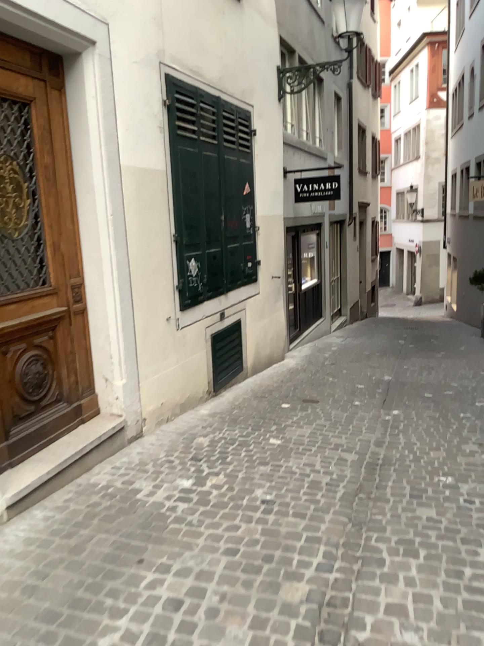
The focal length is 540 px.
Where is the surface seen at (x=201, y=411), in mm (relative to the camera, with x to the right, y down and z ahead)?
(-379, 827, 4934)

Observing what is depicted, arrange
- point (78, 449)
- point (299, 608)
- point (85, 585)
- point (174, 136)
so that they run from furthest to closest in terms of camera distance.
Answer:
point (174, 136), point (78, 449), point (85, 585), point (299, 608)

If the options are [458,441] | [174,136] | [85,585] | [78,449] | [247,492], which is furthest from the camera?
[174,136]

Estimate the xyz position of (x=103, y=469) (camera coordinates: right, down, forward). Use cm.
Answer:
(-94, 99, 361)

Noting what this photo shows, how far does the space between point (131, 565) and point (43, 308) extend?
1.75m

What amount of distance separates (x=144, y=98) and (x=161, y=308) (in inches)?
64.5

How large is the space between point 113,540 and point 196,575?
1.78 feet

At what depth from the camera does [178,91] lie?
464 cm

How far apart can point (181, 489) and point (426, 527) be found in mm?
1439

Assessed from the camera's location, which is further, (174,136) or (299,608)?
(174,136)

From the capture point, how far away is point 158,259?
4.41 m

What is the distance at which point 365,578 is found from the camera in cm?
242

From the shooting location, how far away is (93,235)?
3781mm

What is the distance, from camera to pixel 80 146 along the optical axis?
3.65 metres

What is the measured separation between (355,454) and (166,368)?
173 centimetres

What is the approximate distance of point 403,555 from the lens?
2.59 m

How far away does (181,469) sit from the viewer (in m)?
3.64

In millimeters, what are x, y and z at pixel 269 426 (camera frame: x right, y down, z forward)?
(228, 898, 4586)

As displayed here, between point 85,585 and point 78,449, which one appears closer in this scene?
point 85,585

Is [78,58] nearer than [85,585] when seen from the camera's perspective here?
No

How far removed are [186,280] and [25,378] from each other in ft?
6.11

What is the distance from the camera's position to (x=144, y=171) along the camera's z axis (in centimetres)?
414

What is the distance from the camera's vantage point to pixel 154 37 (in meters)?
4.23
